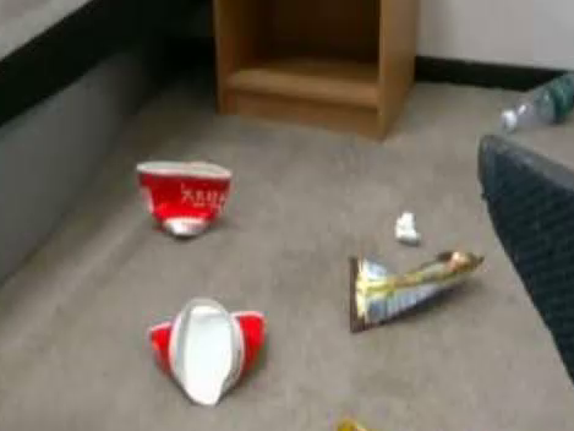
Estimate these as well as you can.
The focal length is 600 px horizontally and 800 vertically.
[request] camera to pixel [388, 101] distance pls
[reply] 50.7 inches
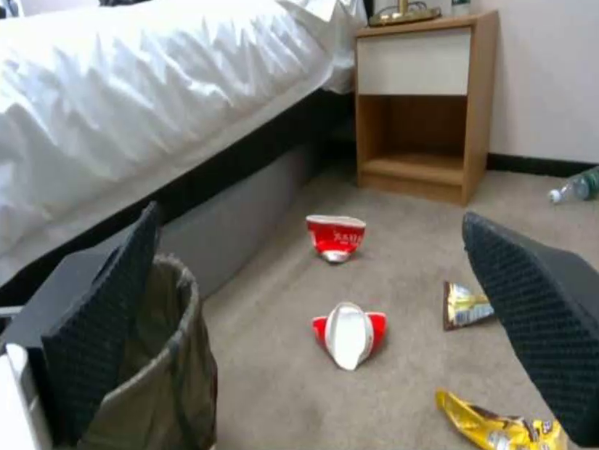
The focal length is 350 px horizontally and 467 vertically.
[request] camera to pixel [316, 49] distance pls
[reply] 41.3 inches
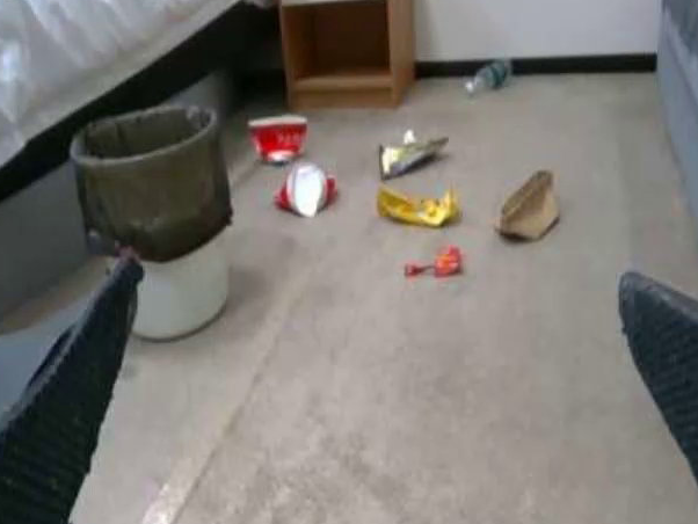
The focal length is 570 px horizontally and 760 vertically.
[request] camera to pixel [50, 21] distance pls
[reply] 42.2 inches
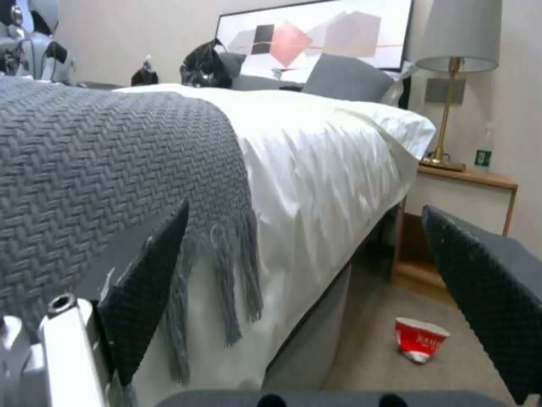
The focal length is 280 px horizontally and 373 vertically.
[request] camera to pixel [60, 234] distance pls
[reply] 6.2 inches
